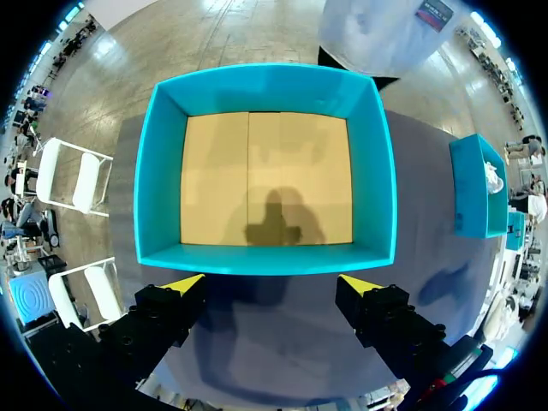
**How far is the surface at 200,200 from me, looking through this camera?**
Maybe 0.342m.

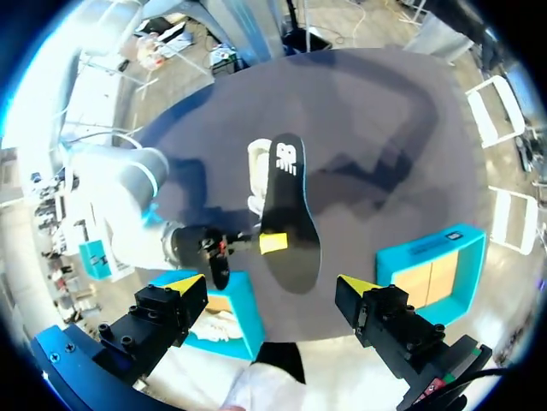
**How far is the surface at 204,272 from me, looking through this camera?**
Maybe 0.258m.

